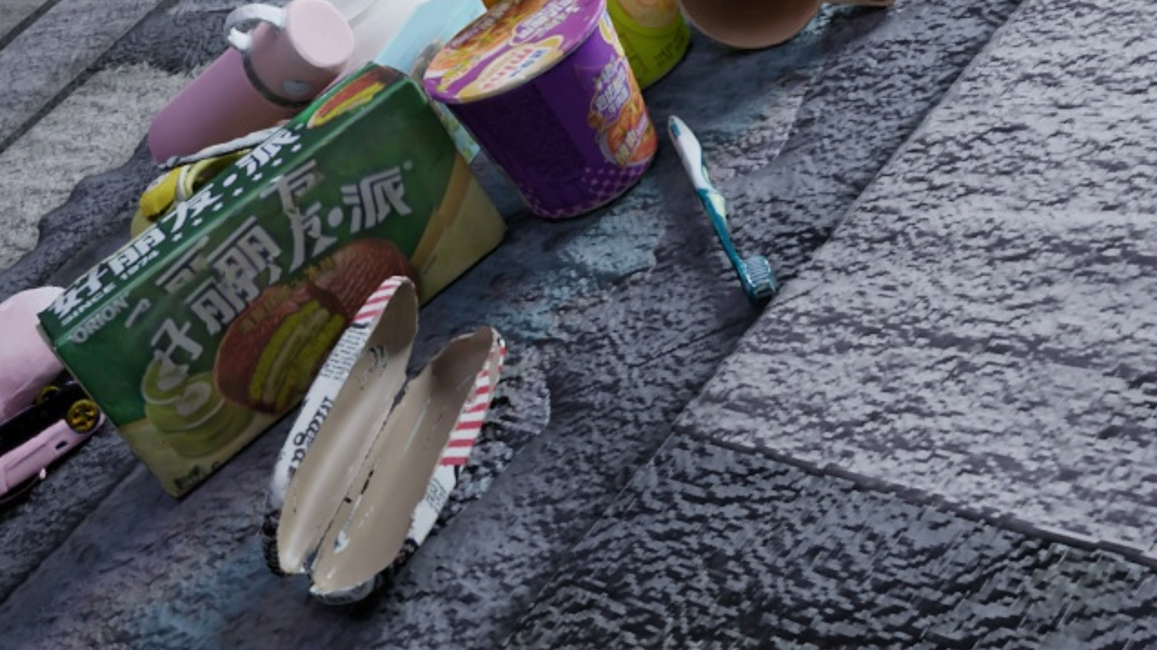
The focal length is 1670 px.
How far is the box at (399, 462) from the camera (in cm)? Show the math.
Endpoints: (414, 283), (272, 569)
True span: about 14.7 cm
Span in the image = sqrt((414 - 272)^2 + (569 - 283)^2) = 319 px
Distance from the camera = focal length * true span / span in the image = 1670 * 14.7 / 319 = 77.0 cm
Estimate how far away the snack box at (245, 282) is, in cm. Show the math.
Endpoints: (102, 412), (452, 136)
True span: about 24.4 cm
Span in the image = sqrt((452 - 102)^2 + (412 - 136)^2) = 446 px
Distance from the camera = focal length * true span / span in the image = 1670 * 24.4 / 446 = 91.4 cm
